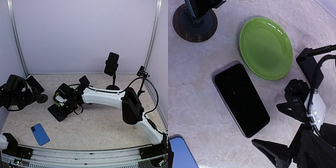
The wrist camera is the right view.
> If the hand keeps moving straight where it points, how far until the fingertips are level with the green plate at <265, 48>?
About 10.7 inches
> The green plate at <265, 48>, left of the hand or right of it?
Right
